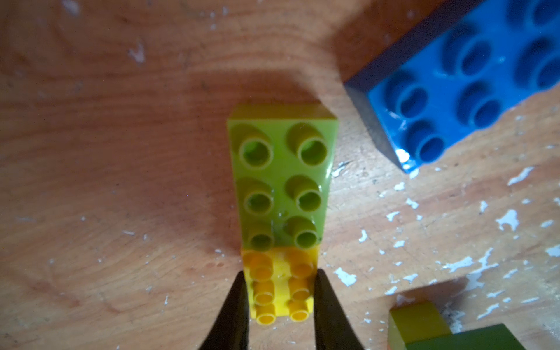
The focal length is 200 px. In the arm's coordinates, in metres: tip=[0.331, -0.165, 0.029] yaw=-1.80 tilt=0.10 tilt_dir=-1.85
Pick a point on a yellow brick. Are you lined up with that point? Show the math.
Yellow brick: at (280, 285)
Spot straight below the gripper: (283, 281)
Error right in the picture ≈ -0.001 m
Error up in the picture ≈ 0.005 m (measured parallel to the ground, though from here the point appears below the landing spot)
Picture right, in the arm's axes = (cos(yaw), sin(yaw)) = (cos(-1.80), sin(-1.80)) = (-0.227, -0.974)
Picture up, in the arm's axes = (-sin(yaw), cos(yaw)) = (0.974, -0.227)
Move = error right × picture right + error up × picture up = -0.001 × (-0.227, -0.974) + 0.005 × (0.974, -0.227) = (0.005, 0.000) m
Goal = tip + move = (0.331, -0.165) + (0.005, 0.000) = (0.336, -0.165) m
Length of the move = √(0.005² + 0.000²) = 0.005 m
Lined up (within 0.02 m)? 0.005 < 0.02, so yes
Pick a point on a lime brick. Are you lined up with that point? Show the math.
Lime brick: at (282, 175)
Spot straight below the gripper: (283, 281)
Error right in the picture ≈ 0.000 m
Error up in the picture ≈ 0.058 m
Picture right, in the arm's axes = (cos(yaw), sin(yaw)) = (cos(-1.80), sin(-1.80)) = (-0.227, -0.974)
Picture up, in the arm's axes = (-sin(yaw), cos(yaw)) = (0.974, -0.227)
Move = error right × picture right + error up × picture up = 0.000 × (-0.227, -0.974) + 0.058 × (0.974, -0.227) = (0.056, -0.013) m
Goal = tip + move = (0.331, -0.165) + (0.056, -0.013) = (0.387, -0.178) m
Length of the move = √(0.056² + (-0.013)²) = 0.057 m
Lined up (within 0.02 m)? 0.057 ≥ 0.02, so no
